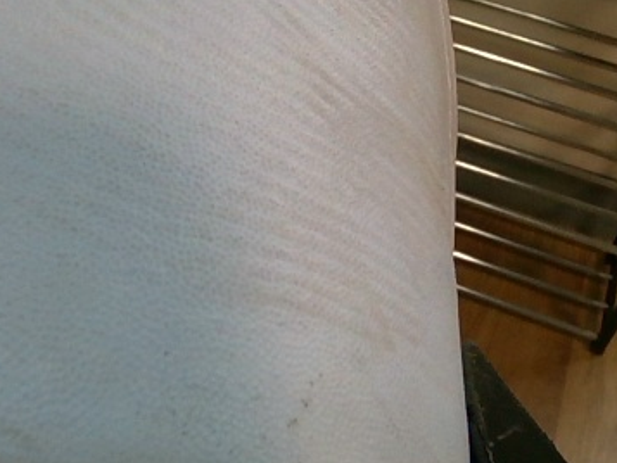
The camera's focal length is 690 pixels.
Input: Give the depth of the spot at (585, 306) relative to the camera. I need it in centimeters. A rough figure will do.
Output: ~85 cm
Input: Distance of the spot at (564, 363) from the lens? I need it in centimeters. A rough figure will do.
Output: ~80 cm
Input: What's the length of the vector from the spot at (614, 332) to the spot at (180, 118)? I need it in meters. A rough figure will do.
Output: ~0.85 m
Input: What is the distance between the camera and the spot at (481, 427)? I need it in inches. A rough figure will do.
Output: ~3 in
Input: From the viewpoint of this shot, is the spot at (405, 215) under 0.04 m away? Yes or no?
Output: no
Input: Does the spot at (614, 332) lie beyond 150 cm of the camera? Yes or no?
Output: no
